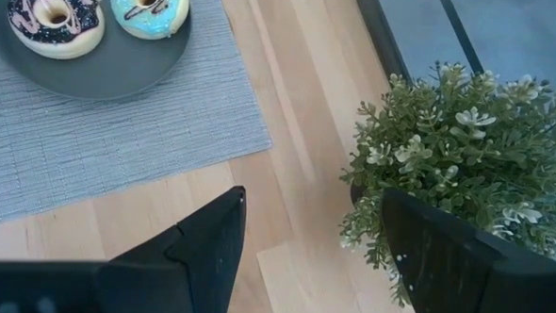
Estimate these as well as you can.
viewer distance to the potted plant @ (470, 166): 0.196 meters.
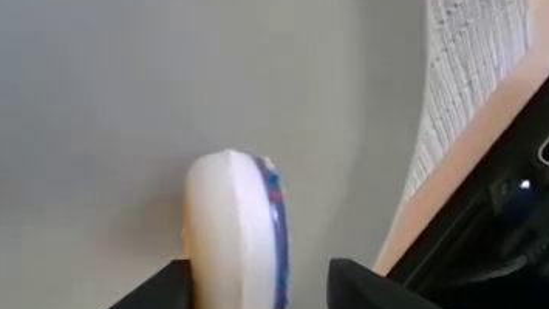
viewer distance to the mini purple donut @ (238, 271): 0.099 meters.
